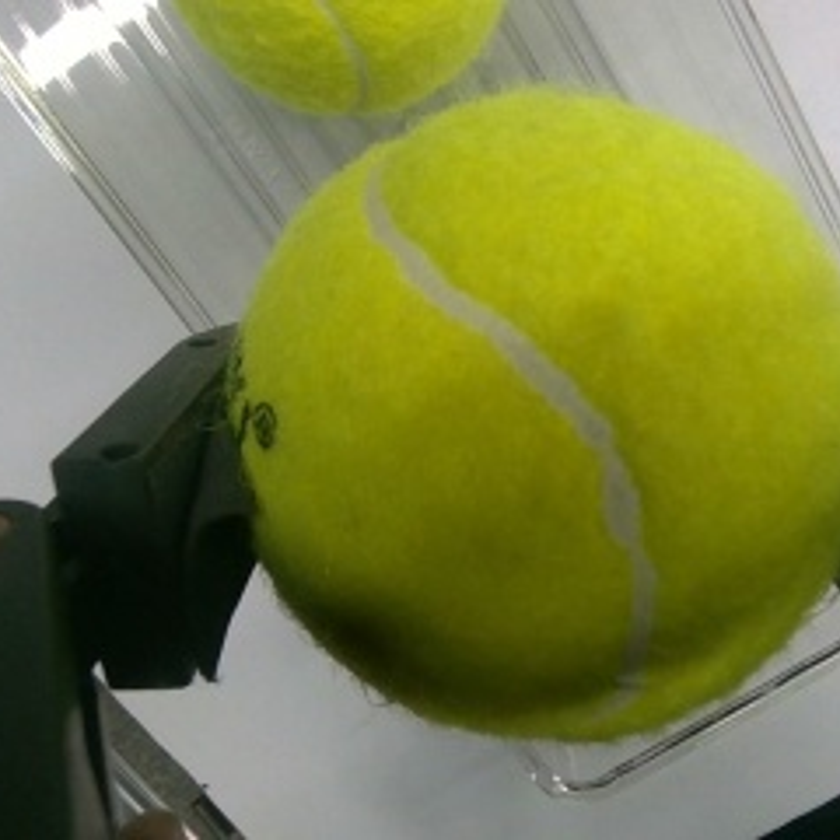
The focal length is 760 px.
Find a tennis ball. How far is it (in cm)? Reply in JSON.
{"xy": [341, 57], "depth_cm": 12.6}
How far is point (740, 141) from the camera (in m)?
0.185
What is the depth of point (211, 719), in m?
0.220
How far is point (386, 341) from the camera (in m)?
0.072
